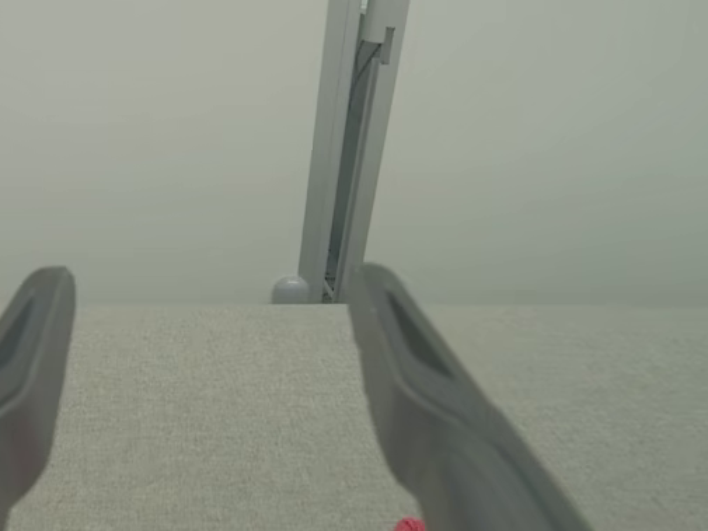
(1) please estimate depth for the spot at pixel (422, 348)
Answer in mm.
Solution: 93 millimetres
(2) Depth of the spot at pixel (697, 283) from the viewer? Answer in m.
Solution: 0.868 metres
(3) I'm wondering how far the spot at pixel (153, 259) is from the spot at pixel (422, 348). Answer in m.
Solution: 0.651 metres
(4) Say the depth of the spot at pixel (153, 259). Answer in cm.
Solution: 70.5 centimetres
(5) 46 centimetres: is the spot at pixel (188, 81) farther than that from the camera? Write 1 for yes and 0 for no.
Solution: 1
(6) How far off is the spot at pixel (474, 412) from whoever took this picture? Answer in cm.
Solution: 8.3 centimetres
